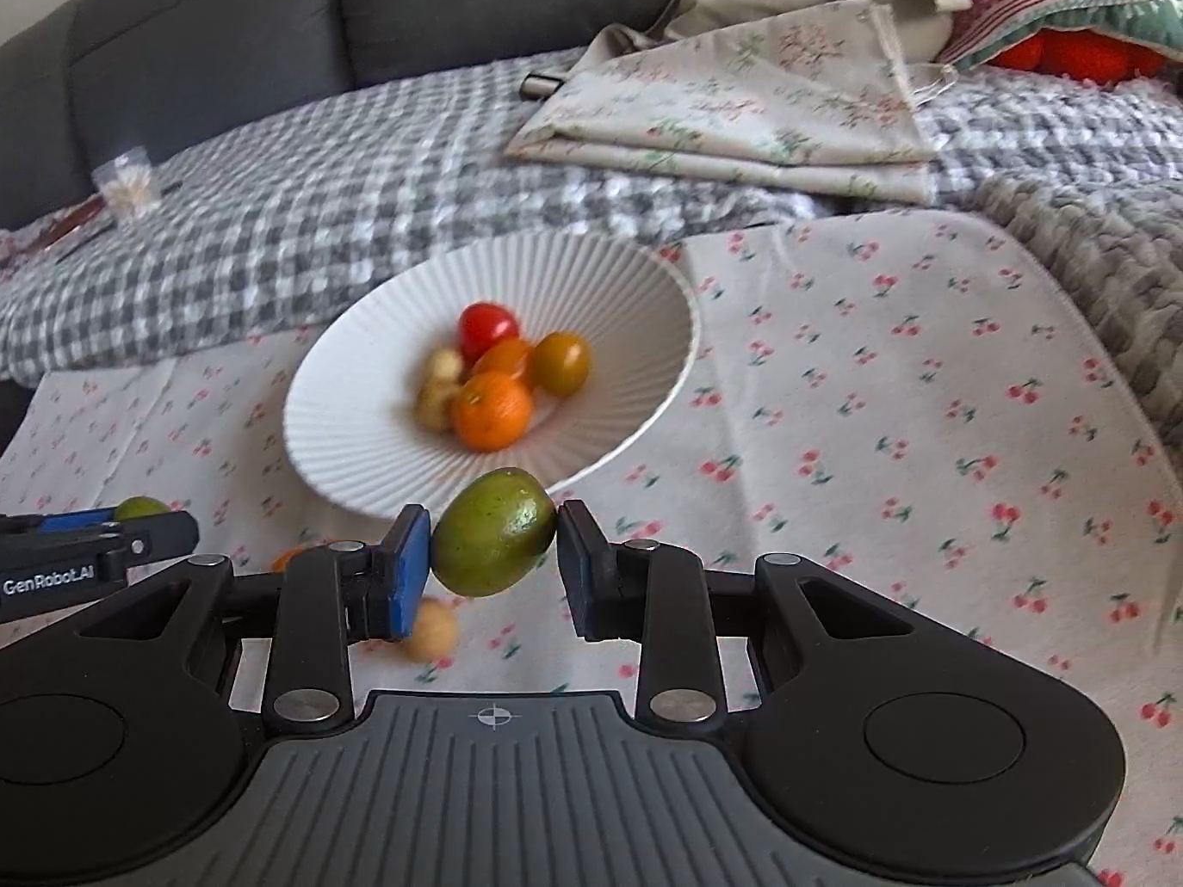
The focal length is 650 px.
Query: Need depth of the orange at x=492, y=411 from the camera. Answer in inches. A rough figure will do. Just the number.
Result: 12
Query: If you measured from the camera, would the cloth at x=889, y=407 or the red tomato at x=483, y=325 be closer?
Result: cloth
